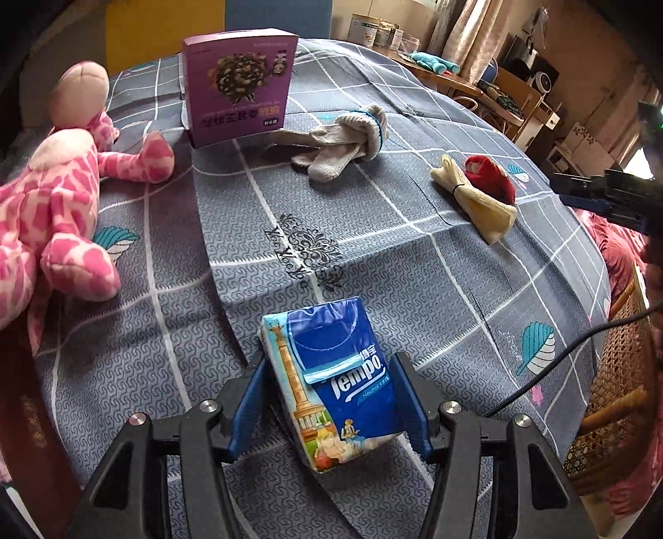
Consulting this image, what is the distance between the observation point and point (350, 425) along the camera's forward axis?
93 millimetres

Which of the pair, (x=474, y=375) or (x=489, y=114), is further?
(x=489, y=114)

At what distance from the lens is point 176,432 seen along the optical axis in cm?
6.4

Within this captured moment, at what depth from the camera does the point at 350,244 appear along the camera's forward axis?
176 mm

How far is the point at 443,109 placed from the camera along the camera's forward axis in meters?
0.385

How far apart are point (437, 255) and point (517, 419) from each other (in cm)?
14.5

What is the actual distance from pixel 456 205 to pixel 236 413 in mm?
262

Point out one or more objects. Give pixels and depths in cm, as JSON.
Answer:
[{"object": "bed", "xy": [456, 265], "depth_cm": 18.6}]

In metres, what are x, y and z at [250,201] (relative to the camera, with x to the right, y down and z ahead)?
(-0.060, -0.067, 0.179)

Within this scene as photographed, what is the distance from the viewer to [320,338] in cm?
10.9

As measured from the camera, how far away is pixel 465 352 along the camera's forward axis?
0.149 metres

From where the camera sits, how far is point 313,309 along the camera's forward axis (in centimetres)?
11.5

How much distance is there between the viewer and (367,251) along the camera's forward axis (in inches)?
6.87

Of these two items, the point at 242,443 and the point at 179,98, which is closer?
the point at 242,443

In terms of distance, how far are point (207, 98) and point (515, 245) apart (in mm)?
344

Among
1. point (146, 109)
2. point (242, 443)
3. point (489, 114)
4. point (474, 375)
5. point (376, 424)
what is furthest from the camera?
point (489, 114)

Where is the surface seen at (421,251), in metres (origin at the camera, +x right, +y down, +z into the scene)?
(0.070, -0.028, 0.184)

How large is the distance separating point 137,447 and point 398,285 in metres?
0.164
